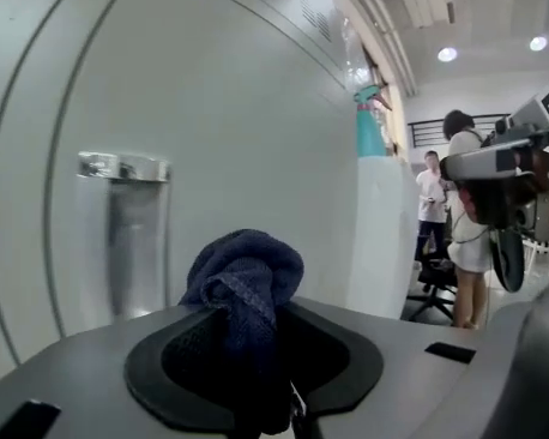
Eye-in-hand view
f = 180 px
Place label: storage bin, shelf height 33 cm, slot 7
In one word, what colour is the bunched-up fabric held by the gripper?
Blue
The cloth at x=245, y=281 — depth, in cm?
9.3 centimeters.
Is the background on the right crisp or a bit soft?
A bit soft and blurry
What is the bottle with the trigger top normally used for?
Spraying liquid, such as cleaner
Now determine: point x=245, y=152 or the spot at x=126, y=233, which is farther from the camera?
Point x=245, y=152.
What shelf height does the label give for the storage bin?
The label gives a shelf height of 33 cm.
